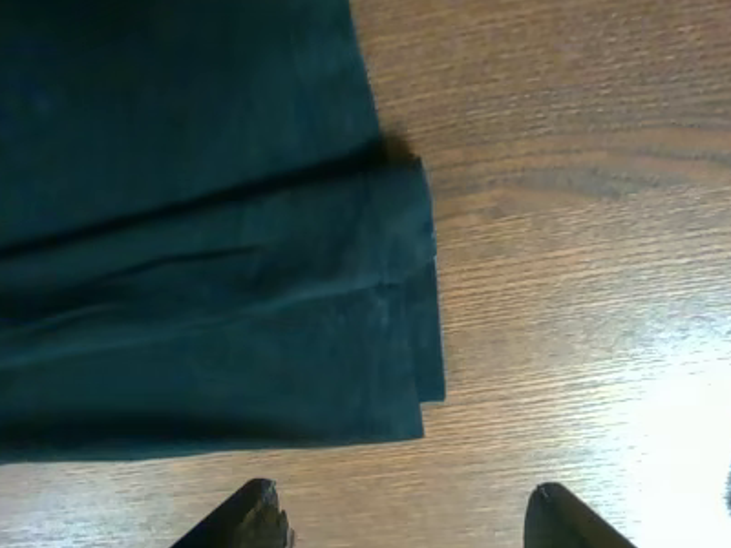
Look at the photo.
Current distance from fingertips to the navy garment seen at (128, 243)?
It measures 7.3 inches.
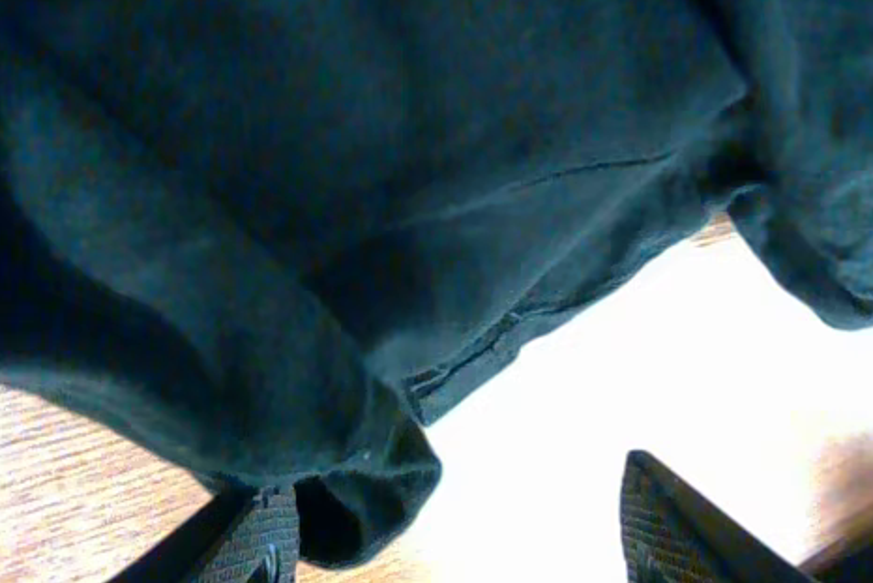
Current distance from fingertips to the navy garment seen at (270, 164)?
It measures 2.2 inches.
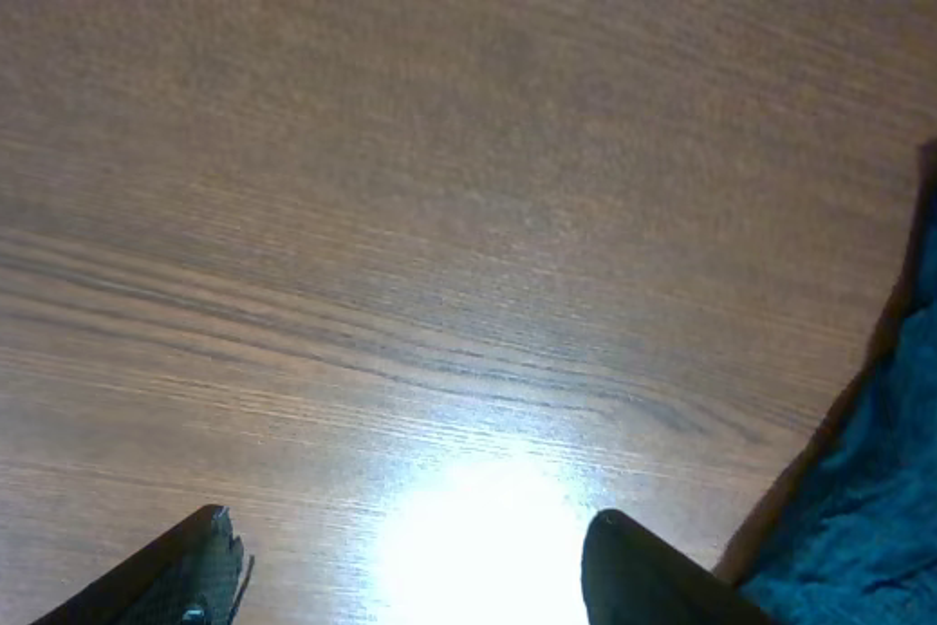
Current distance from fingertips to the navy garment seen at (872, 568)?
It measures 14.9 inches.
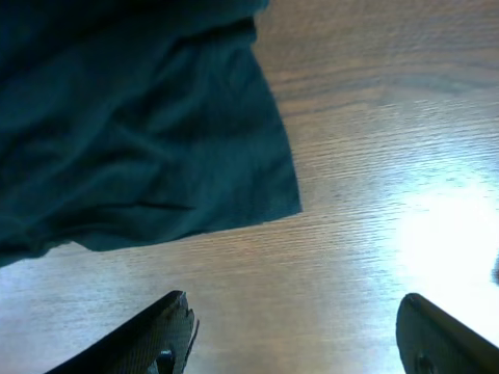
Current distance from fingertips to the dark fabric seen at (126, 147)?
It measures 6.2 inches.
